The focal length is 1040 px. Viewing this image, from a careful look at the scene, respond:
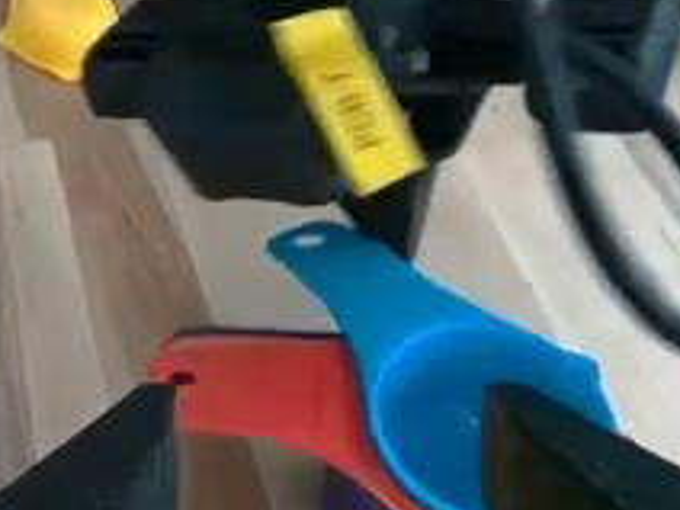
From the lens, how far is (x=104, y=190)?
0.422 meters

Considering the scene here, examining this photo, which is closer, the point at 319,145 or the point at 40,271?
the point at 319,145

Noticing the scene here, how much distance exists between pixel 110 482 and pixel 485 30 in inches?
9.22

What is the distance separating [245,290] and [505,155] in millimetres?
155

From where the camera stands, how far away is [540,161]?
19.43 inches

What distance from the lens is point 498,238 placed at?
0.453m

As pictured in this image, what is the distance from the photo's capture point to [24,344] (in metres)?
0.363

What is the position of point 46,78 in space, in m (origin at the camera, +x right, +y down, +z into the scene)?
(-0.133, -0.080, 0.460)

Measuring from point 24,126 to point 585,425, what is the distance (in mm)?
381

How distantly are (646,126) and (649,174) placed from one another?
0.248 metres

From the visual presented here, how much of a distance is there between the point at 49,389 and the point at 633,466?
11.64 inches

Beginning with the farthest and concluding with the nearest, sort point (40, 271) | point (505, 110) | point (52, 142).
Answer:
point (505, 110), point (52, 142), point (40, 271)

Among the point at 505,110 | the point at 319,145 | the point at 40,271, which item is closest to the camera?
the point at 319,145

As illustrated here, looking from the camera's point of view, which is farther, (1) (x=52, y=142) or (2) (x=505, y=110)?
(2) (x=505, y=110)

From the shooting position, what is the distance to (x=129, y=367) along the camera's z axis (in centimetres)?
36.6

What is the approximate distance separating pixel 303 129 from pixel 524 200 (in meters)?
0.245

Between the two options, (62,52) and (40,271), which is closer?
(40,271)

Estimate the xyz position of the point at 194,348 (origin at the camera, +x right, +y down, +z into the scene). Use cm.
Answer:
(-4.5, 2.8, 31.4)

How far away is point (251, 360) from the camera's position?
307 millimetres

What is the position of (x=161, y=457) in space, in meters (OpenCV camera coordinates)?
(-0.015, 0.017, 0.087)

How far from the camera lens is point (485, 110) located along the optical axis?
51.1 centimetres

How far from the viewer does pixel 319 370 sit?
0.998 ft

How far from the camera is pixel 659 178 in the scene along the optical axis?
0.503 meters
